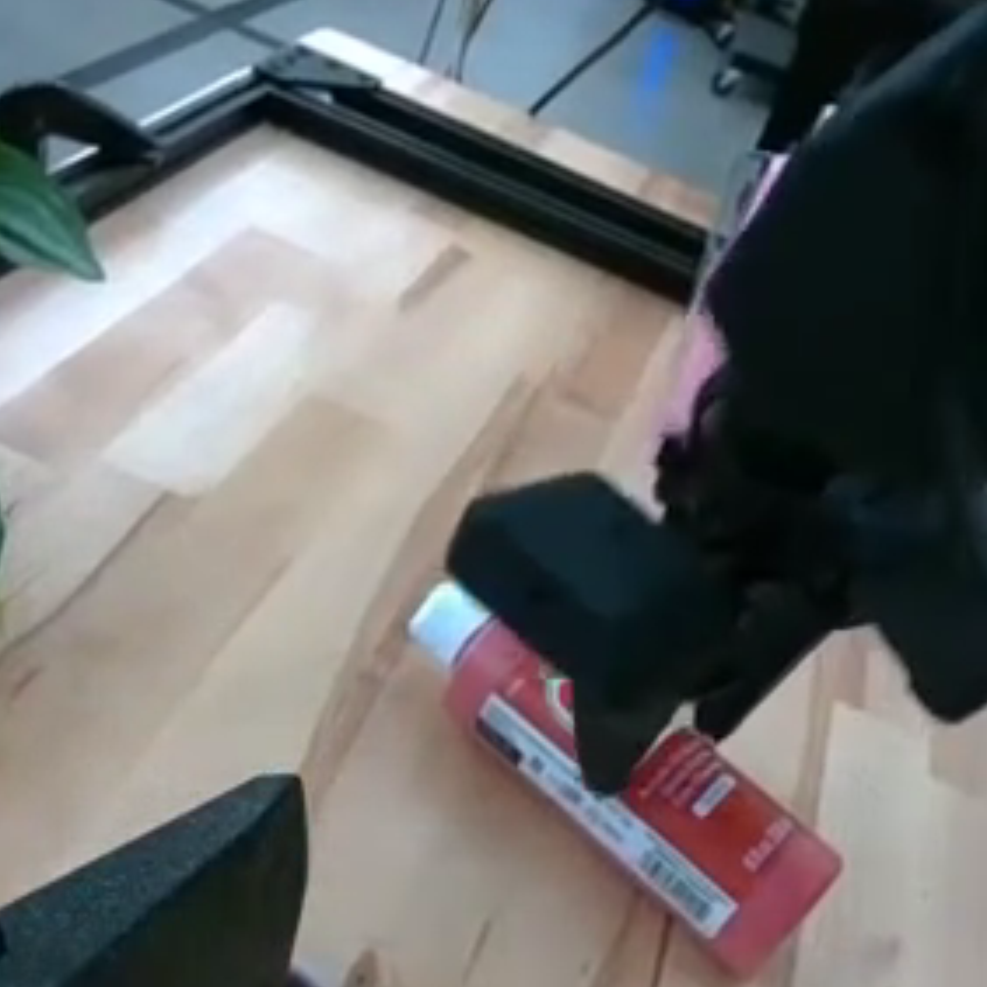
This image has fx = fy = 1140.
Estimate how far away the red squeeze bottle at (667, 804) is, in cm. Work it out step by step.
Physical size ≈ 16.1 cm
Opposite edges: (435, 589), (797, 925)
Size in the image = √((797 − 435)² + (925 − 589)²) = 494 px
Distance = focal length × physical size ÷ size in the image = 1140 × 16.1 ÷ 494 = 37.2 cm
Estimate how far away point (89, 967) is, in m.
0.070
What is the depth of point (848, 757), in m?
0.451
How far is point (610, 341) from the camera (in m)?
0.621
